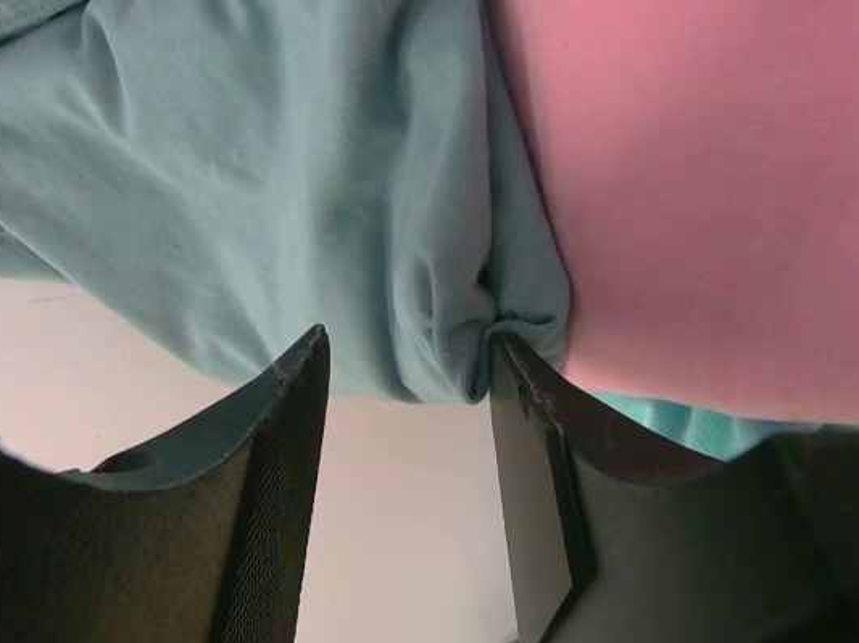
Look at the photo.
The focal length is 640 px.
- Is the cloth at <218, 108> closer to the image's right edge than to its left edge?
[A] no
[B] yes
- [A] no
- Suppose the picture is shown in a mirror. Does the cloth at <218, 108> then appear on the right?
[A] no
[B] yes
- [B] yes
